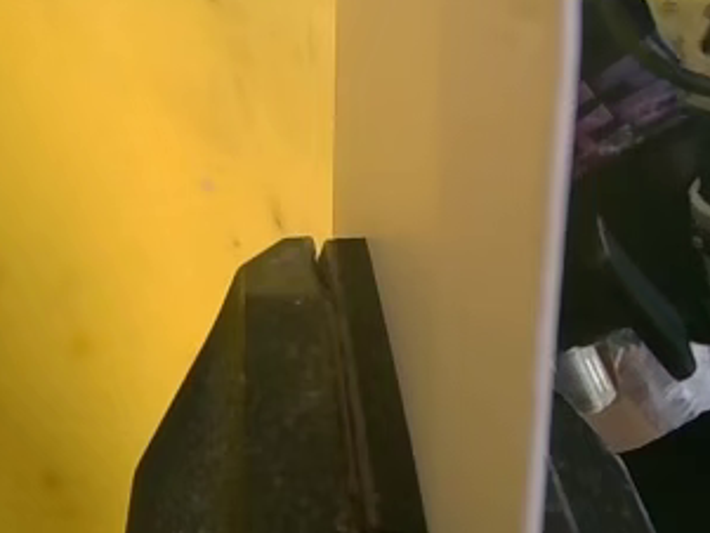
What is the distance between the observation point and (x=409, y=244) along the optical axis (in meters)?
0.067

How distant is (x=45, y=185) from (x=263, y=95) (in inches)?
3.67

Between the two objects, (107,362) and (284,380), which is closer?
(284,380)

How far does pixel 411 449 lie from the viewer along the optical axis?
6.5 cm

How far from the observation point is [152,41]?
206 mm

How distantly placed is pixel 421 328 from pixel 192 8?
0.181 m

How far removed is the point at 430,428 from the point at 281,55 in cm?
20.9

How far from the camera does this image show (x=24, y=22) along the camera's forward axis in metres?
0.170

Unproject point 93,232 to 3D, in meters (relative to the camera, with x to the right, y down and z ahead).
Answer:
(-0.047, -0.006, 0.162)

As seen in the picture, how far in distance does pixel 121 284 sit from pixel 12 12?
5.6cm

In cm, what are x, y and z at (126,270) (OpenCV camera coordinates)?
(-4.1, 0.1, 16.6)

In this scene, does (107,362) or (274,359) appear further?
(107,362)

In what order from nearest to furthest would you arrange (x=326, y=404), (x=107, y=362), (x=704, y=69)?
1. (x=326, y=404)
2. (x=107, y=362)
3. (x=704, y=69)

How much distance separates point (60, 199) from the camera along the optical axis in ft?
0.520

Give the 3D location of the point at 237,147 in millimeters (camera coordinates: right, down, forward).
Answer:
(-28, -28, 219)

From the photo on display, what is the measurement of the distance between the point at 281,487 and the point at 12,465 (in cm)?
7.9

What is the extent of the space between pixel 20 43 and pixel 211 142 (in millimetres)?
54

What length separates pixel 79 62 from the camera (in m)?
0.180

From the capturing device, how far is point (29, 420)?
134mm

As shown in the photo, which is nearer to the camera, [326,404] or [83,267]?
[326,404]

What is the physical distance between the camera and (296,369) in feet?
0.230

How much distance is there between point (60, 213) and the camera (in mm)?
157

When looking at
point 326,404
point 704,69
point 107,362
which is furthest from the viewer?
point 704,69
